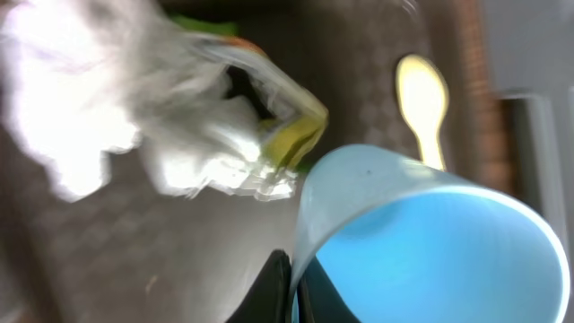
[request] Does the spot at column 71, row 143 fall at a range of less than 3 in from the camera? Return a boolean.
[reply] False
[request] How far off is the spot at column 303, row 76 from whoever took this picture?
[reply] 7.1 in.
[request] I'm wondering how far the spot at column 305, row 160 is from the spot at column 136, row 187.
[reply] 4.0 in.
[request] What's the distance between the spot at column 434, row 86 and the spot at column 517, row 158?
[reply] 3.7 in.
[request] What depth does the camera see the spot at column 136, row 187 at?
[reply] 6.6 in.
